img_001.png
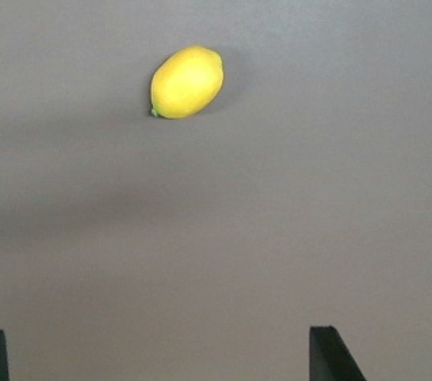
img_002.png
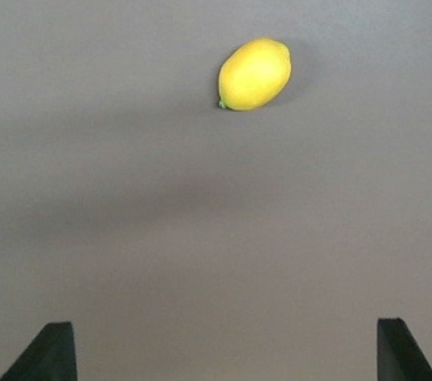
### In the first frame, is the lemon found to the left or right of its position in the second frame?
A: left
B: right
A

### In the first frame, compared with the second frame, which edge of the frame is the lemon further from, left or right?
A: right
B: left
A

